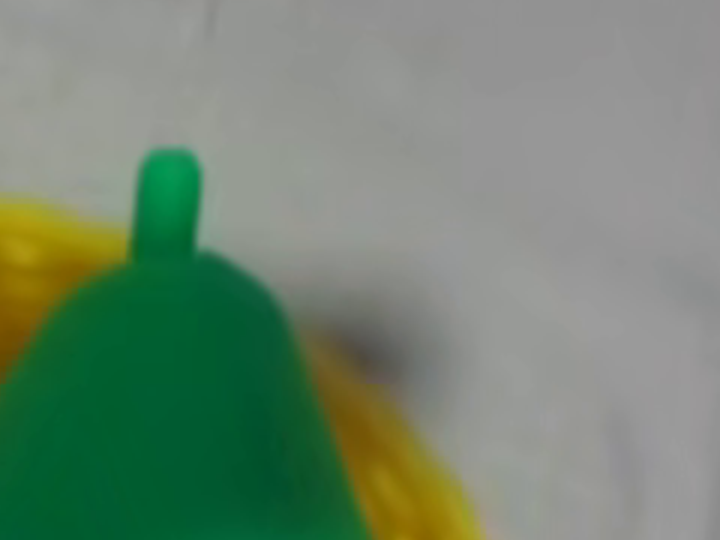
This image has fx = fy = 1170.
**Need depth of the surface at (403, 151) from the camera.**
I'd estimate 0.368 metres.

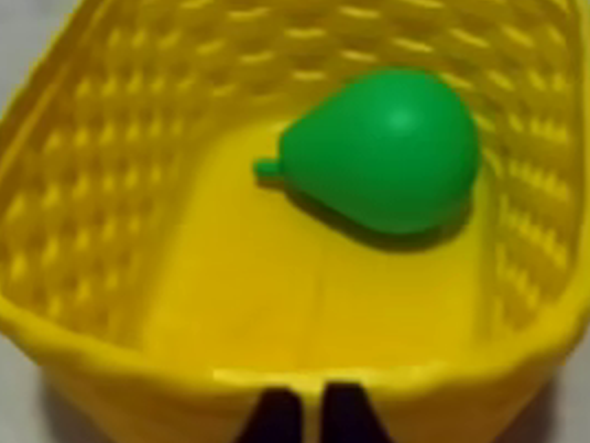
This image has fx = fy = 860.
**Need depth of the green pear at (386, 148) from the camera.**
I'd estimate 0.319 metres.

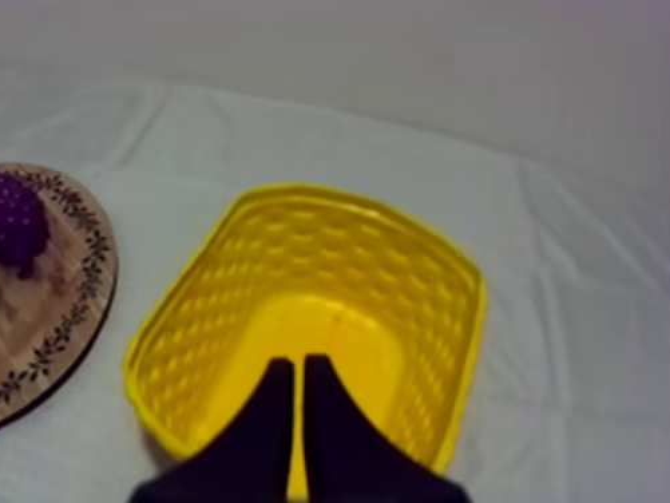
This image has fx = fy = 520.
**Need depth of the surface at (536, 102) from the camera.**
I'd estimate 0.590 metres.

